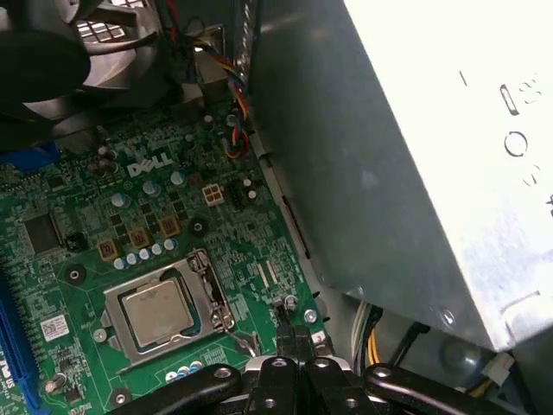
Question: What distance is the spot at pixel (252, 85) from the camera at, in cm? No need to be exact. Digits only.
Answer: 20

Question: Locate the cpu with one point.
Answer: (158, 310)

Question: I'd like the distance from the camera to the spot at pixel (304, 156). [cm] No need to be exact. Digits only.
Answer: 15

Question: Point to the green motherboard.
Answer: (112, 233)

